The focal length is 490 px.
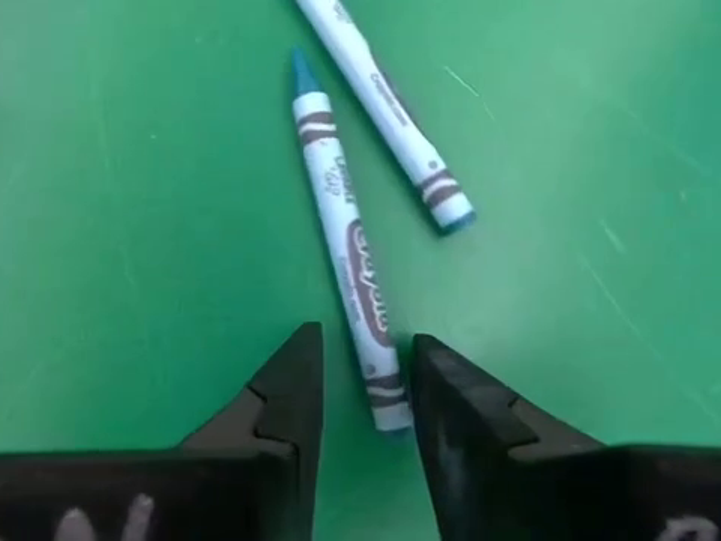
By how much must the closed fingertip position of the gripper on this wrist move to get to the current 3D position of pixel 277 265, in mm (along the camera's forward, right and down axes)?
(2, -21, -20)

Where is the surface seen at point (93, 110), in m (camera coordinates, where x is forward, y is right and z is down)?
(0.111, -0.064, -0.038)

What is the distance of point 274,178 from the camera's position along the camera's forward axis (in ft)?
0.374

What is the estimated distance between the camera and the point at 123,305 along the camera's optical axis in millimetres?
105

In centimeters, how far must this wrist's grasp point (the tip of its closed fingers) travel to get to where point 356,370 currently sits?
0.5

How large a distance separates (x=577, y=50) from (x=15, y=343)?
0.154 m

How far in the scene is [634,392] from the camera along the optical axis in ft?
0.401

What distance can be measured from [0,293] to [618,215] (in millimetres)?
148

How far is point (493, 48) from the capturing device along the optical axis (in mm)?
127

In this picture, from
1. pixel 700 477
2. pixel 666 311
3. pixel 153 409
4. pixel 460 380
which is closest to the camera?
pixel 700 477

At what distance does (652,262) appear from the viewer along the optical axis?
12.7 centimetres

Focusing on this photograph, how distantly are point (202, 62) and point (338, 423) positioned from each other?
0.091 metres

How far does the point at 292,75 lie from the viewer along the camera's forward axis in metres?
0.118

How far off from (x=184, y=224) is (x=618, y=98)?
0.114 meters

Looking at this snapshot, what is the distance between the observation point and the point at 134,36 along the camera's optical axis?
114mm

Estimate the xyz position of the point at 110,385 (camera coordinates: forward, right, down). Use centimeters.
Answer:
(10.2, -5.5, 2.5)

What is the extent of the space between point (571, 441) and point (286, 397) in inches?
1.53

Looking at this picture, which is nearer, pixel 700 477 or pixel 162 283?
pixel 700 477

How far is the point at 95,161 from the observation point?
0.110m

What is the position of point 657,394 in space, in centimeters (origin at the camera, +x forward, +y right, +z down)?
(12.3, 7.1, 3.0)

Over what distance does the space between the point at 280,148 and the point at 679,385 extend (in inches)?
4.44

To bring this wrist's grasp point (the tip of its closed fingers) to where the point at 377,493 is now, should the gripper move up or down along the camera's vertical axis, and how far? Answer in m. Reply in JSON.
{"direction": "down", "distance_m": 0.031}

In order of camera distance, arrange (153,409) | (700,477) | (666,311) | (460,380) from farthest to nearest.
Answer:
(666,311) → (153,409) → (460,380) → (700,477)

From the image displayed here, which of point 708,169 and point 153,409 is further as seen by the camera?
point 708,169

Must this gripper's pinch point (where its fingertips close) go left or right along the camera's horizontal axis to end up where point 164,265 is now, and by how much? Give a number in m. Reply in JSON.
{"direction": "left", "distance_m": 0.046}

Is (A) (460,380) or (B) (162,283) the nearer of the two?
(A) (460,380)

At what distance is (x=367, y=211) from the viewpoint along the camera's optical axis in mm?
118
